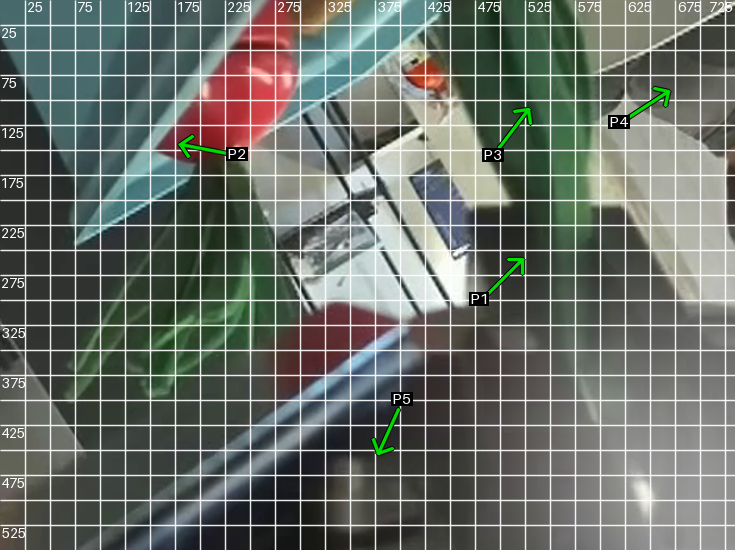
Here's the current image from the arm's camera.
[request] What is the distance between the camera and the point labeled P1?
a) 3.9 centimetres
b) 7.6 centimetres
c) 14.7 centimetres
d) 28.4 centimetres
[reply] c
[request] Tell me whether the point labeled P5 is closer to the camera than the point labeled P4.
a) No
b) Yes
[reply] b
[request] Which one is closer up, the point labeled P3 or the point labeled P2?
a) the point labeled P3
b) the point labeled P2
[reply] a
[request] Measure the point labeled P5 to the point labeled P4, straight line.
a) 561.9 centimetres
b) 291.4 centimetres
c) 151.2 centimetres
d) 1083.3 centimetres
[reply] c
